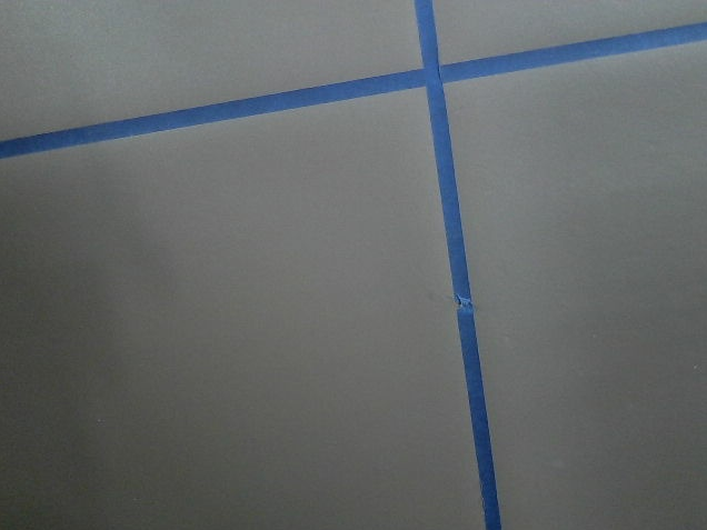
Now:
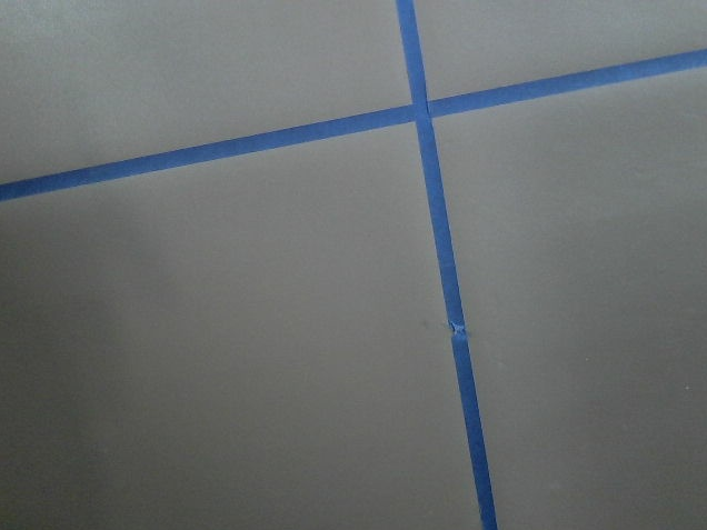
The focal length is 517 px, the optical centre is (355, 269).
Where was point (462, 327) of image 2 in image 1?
[469, 300]
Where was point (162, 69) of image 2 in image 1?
[164, 25]
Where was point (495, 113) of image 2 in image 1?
[508, 80]
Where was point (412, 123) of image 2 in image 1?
[423, 88]
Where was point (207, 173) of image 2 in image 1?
[209, 136]
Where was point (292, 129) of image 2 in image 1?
[299, 91]
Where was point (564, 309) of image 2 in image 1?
[572, 284]
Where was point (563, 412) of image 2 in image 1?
[568, 389]
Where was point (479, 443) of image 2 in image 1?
[482, 419]
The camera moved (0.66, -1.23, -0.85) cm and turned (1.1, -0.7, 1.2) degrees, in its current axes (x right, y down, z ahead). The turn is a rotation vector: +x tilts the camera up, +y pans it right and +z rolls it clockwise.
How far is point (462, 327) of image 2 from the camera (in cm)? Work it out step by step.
In image 1: (469, 300)
Lens distortion: small
Without the rotation = (469, 300) rotated by (-1.1, 0.7, -1.2) degrees = (477, 308)
Disparity in y = 308 - 327 = -19 px
Pixels from centre = 308 - 269 = 39 px
Depth = (focal length * move down - pixels from centre * move ahead) / disparity = (517 * (-1.23) - 39 * (-0.85)) / (-19) = (-635.91 - (-33.15)) / (-19) = -602.76 / (-19) = 31.7 cm
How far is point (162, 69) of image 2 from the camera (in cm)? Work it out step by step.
In image 1: (164, 25)
Lens distortion: small
Without the rotation = (164, 25) rotated by (-1.1, 0.7, -1.2) degrees = (168, 42)
Disparity in y = 42 - 69 = -27 px
Pixels from centre = 42 - 269 = -227 px
Depth = (focal length * move down - pixels from centre * move ahead) / disparity = (517 * (-1.23) - (-227) * (-0.85)) / (-27) = (-635.91 - 192.95) / (-27) = -828.86 / (-27) = 30.7 cm
